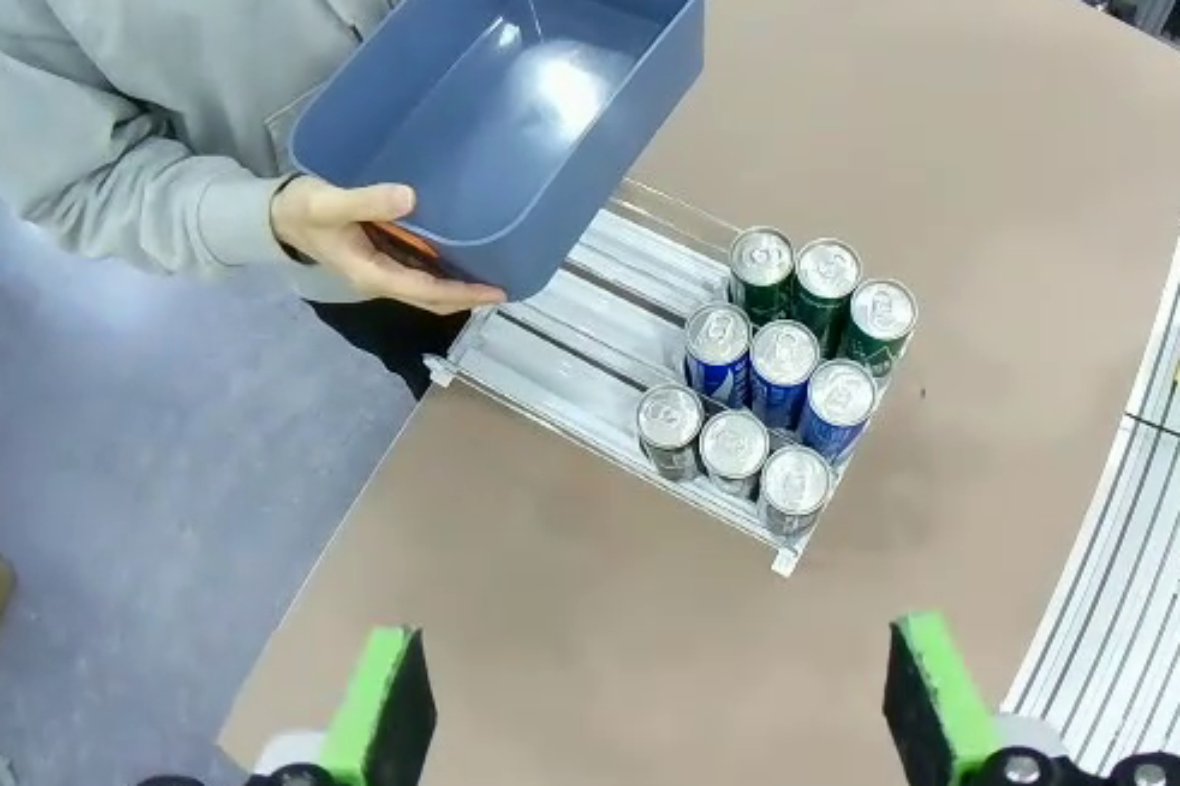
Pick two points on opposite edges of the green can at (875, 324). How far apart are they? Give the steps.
Actual size ≈ 5.0 cm
Opposite edges: (848, 311), (906, 340)
Size in the image = √((906 − 848)² + (340 − 311)²) = 65 px
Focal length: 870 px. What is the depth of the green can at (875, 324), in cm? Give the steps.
Depth = focal length × actual size ÷ size in the image = 870 × 5.0 ÷ 65 = 66.9 cm
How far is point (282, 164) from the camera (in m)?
0.633
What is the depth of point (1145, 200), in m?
0.816
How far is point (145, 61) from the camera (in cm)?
49.4
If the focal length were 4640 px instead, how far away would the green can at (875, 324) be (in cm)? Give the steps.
Depth = focal length × actual size ÷ size in the image = 4640 × 5.0 ÷ 65 = 356.9 cm
